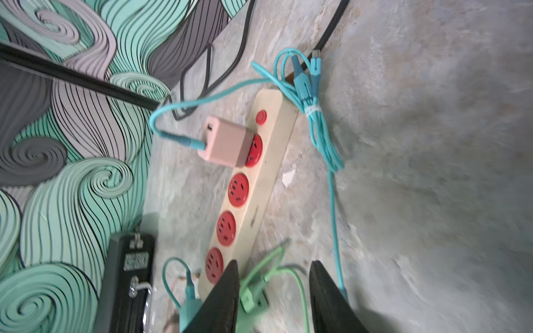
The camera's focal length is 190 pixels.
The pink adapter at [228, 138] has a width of 4.8 cm.
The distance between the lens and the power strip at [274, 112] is 19.3 cm.
